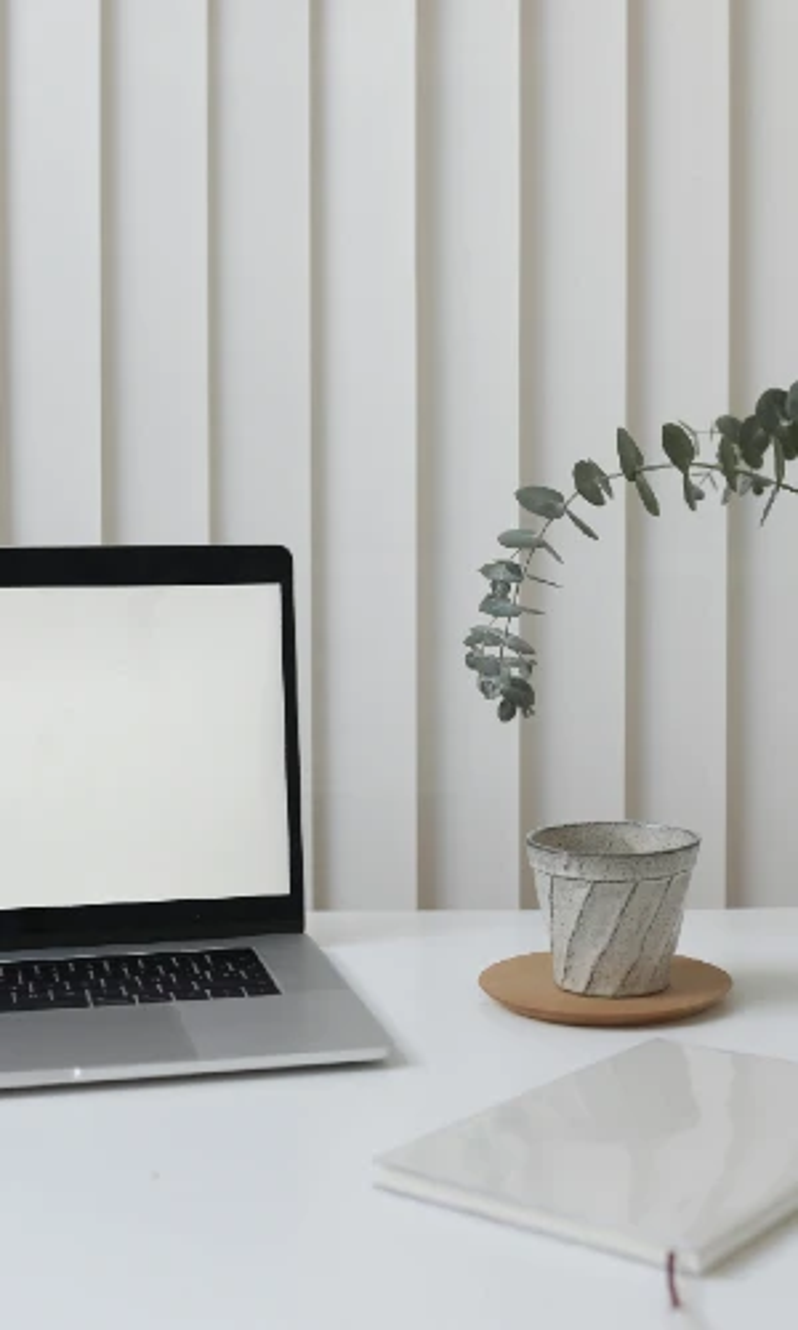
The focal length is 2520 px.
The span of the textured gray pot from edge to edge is 0.09 m.
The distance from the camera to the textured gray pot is 1.25 m.
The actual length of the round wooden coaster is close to 0.12 m.
